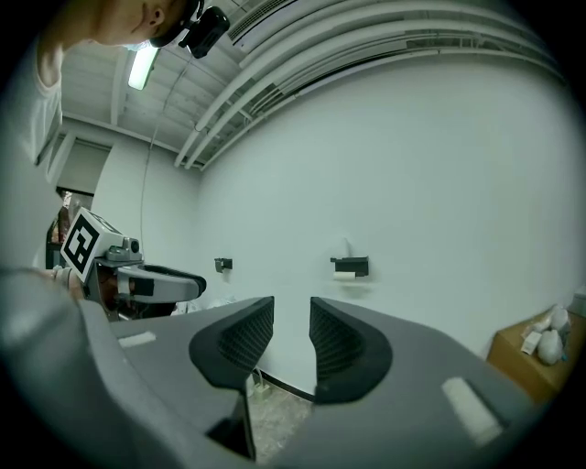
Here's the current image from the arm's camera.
I wonder if the spot at (414, 246) is further away from the camera than the spot at (230, 228).
=> no
Would you say the spot at (223, 175) is behind the spot at (302, 134), depth-wise, from the camera's view?
=> yes
Let me know the depth of the spot at (330, 135). [mm]
=> 807 millimeters
Which has the lower depth value, the spot at (381, 212) or the spot at (359, 321)?
=> the spot at (359, 321)
If you stretched a string from the spot at (359, 321) straight to the spot at (330, 135), how long would it be? [mm]
=> 1041 millimeters
What is the Euclidean distance between the spot at (414, 246) and the spot at (223, 175)? [mm]
=> 1954 millimeters
